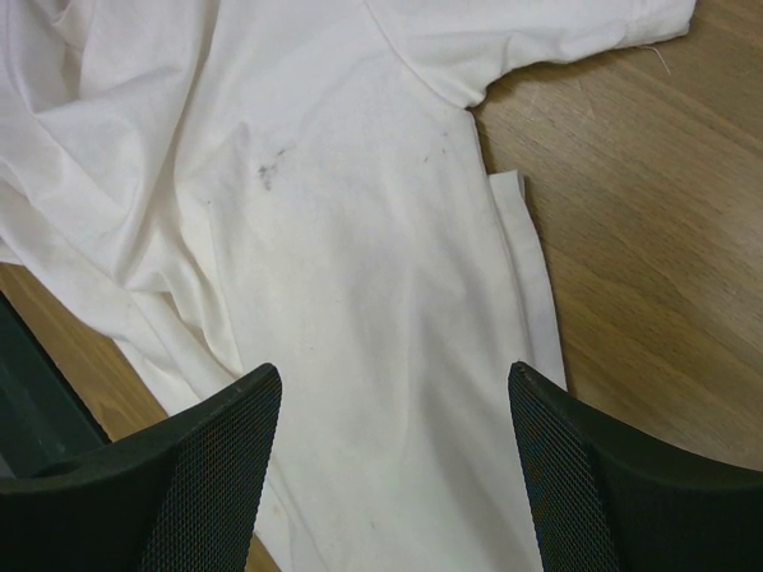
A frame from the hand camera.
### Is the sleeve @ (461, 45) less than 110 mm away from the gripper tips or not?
No

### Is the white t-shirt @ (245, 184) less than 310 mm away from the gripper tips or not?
Yes

